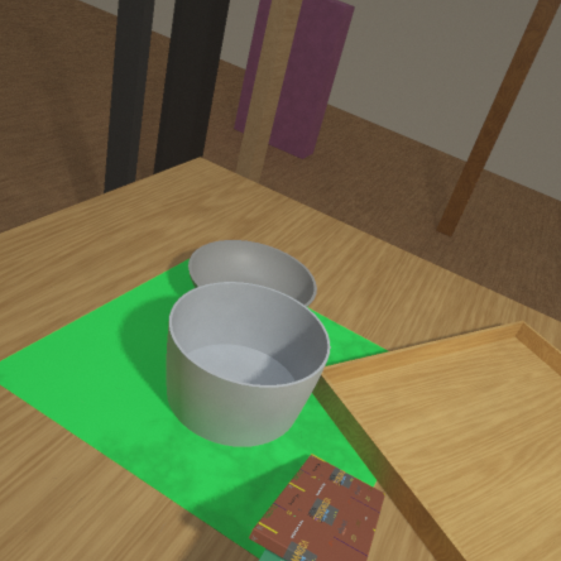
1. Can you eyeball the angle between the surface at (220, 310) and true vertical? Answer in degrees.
5
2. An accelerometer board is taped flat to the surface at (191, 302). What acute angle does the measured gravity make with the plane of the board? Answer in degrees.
3
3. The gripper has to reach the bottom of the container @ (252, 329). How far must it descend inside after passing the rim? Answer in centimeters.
6.4
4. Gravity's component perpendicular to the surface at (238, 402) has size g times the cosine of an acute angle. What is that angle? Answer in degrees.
86
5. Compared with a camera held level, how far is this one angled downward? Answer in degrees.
32
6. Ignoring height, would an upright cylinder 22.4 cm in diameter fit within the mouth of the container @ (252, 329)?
nope
